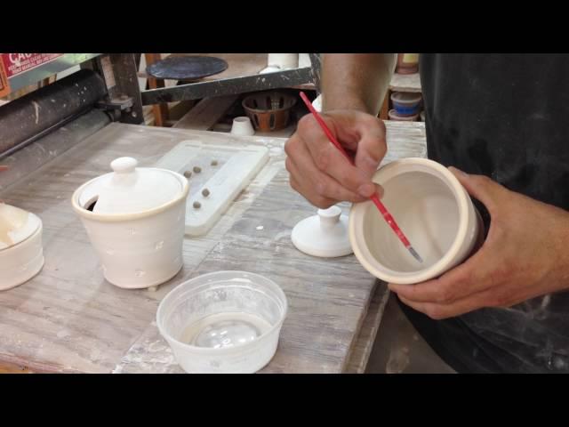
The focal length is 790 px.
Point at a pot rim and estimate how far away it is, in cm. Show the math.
Position in the image: (425, 271)
Edges: (368, 270), (456, 179)
Span in the image = √((456 − 368)² + (270 − 179)²) = 127 px
Actual span ≈ 10.6 cm
Depth = focal length × actual span ÷ span in the image = 790 × 10.6 ÷ 127 = 65.9 cm
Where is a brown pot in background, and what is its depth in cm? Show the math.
Position in the image: (268, 109)
Edges: (245, 110), (293, 106)
Span in the image = √((293 − 245)² + (110 − 106)²) = 48 px
Actual span ≈ 11.1 cm
Depth = focal length × actual span ÷ span in the image = 790 × 11.1 ÷ 48 = 182.7 cm
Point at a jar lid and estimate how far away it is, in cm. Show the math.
Position in the image: (131, 189)
Edges: (78, 197), (187, 181)
Span in the image = √((187 − 78)² + (197 − 181)²) = 110 px
Actual span ≈ 10.5 cm
Depth = focal length × actual span ÷ span in the image = 790 × 10.5 ÷ 110 = 75.4 cm
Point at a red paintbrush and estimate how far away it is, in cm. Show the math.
Position in the image: (373, 197)
Edges: (300, 92), (420, 261)
Span in the image = √((420 − 300)² + (261 − 92)²) = 207 px
Actual span ≈ 18.1 cm
Depth = focal length × actual span ÷ span in the image = 790 × 18.1 ÷ 207 = 69.1 cm
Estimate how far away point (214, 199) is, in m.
0.946
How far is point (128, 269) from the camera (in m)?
0.786
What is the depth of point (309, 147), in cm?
72.2
